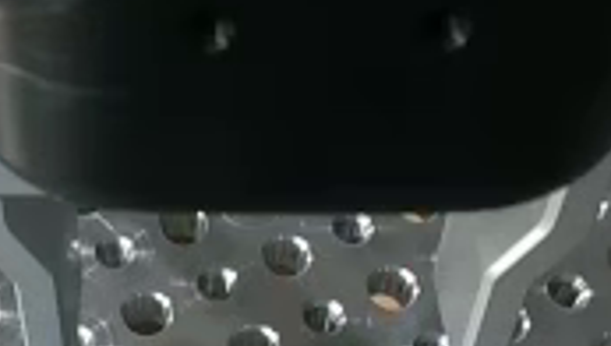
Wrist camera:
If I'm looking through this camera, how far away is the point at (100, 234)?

19.7 centimeters.

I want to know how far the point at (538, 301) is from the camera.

19.9 centimeters.

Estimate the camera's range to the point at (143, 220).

20.0 centimeters.

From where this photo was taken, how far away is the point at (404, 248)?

20.2 centimeters.

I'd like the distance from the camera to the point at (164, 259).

19.5 centimeters.

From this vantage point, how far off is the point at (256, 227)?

20.1 centimeters.

